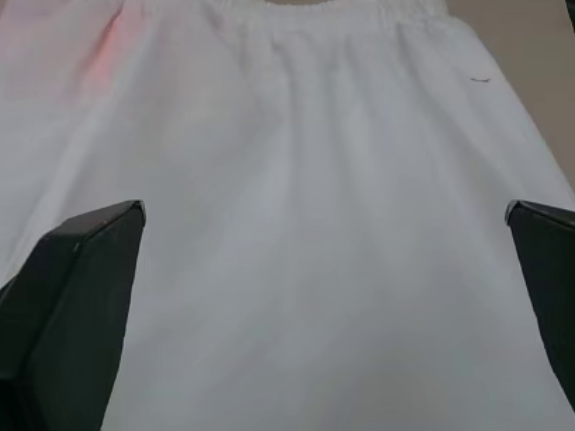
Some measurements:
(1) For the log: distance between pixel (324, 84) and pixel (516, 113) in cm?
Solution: About 8.4 cm
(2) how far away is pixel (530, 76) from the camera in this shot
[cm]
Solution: About 26.9 cm
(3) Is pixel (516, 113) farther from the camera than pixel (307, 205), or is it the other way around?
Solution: Pixel (516, 113)
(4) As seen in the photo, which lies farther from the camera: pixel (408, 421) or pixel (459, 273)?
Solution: Pixel (459, 273)
